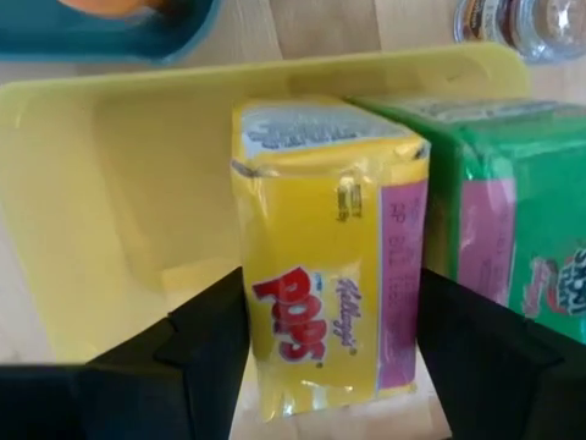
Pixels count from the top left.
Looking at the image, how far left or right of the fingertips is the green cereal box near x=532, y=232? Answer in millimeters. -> right by 42
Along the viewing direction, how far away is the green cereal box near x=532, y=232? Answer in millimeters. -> 89
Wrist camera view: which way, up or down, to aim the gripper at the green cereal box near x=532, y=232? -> up
